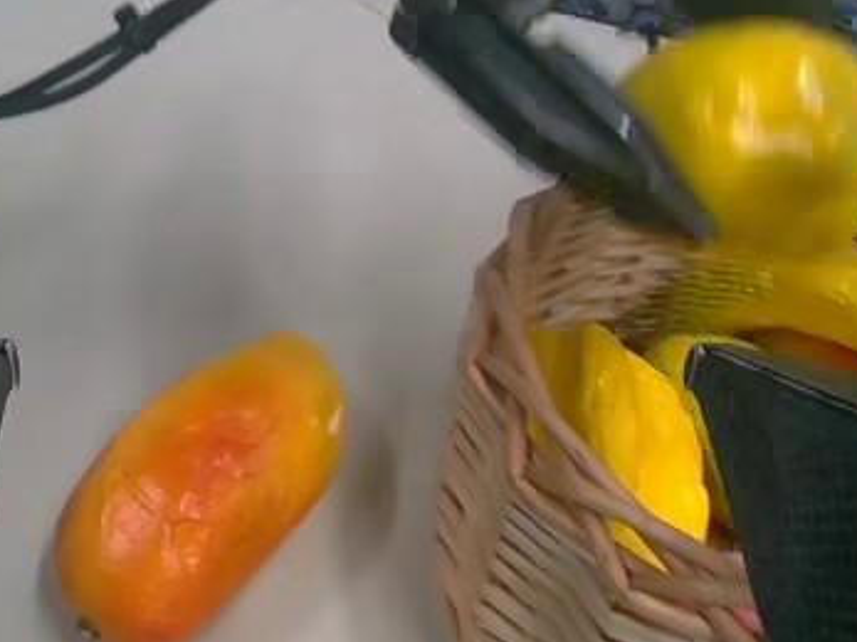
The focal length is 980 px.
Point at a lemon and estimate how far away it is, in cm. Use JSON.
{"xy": [769, 112], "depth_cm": 18.4}
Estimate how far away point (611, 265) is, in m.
0.313
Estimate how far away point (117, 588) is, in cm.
24.7
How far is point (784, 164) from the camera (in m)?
0.185
